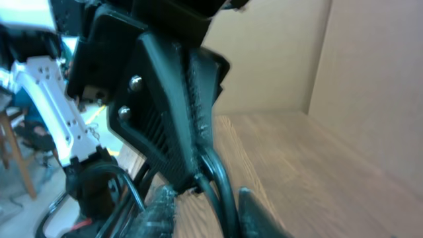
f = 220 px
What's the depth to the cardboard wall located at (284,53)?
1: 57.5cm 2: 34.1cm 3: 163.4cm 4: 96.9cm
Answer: 4: 96.9cm
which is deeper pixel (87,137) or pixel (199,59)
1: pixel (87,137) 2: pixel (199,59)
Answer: 1: pixel (87,137)
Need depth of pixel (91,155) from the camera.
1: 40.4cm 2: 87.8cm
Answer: 1: 40.4cm
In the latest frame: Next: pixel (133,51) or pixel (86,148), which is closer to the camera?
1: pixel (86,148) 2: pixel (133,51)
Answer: 2: pixel (133,51)
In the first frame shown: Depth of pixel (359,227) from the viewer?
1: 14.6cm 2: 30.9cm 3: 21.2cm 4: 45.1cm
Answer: 4: 45.1cm
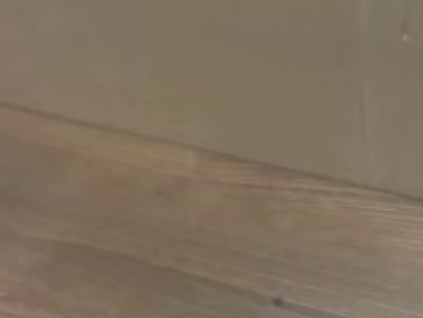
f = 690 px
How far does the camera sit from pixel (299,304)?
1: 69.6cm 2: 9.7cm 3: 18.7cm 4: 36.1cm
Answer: 1: 69.6cm
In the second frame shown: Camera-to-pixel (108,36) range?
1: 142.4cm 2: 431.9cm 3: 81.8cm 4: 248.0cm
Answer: 3: 81.8cm
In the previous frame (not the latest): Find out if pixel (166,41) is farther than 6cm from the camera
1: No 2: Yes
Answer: 2: Yes
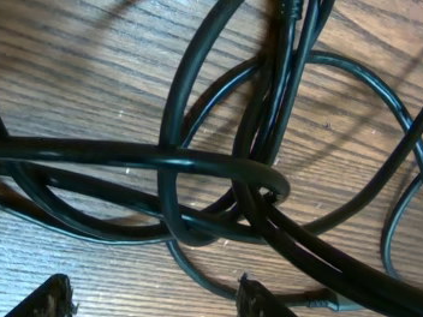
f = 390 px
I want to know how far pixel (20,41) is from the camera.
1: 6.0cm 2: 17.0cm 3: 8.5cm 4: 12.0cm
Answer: 4: 12.0cm
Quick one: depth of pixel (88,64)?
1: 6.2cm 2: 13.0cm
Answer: 2: 13.0cm
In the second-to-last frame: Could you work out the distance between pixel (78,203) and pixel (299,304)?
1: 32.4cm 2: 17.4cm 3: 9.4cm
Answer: 1: 32.4cm
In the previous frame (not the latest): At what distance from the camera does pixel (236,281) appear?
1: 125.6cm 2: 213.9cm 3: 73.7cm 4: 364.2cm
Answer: 3: 73.7cm
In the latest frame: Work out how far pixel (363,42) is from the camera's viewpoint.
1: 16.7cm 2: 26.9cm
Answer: 1: 16.7cm
